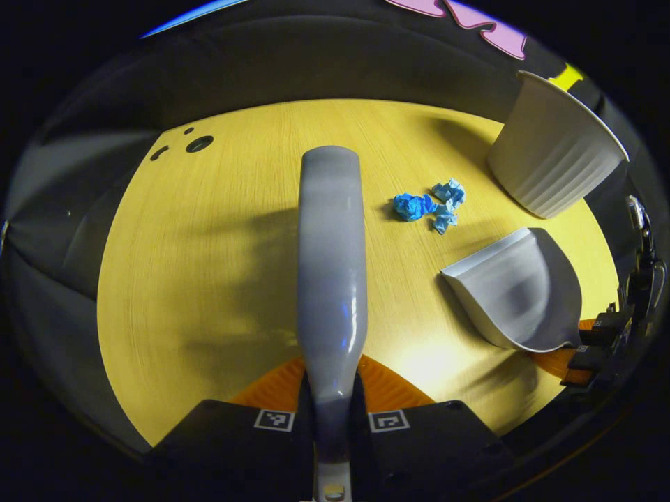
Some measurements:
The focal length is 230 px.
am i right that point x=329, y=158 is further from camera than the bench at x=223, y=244 nope
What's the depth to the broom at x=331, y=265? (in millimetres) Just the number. 111
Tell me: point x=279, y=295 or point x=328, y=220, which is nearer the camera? point x=328, y=220
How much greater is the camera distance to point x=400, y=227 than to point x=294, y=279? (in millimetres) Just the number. 34
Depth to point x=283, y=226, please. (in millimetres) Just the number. 230
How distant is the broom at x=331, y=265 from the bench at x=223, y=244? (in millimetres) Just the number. 158
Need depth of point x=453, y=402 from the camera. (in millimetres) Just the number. 63
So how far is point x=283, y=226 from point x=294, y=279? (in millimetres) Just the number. 67
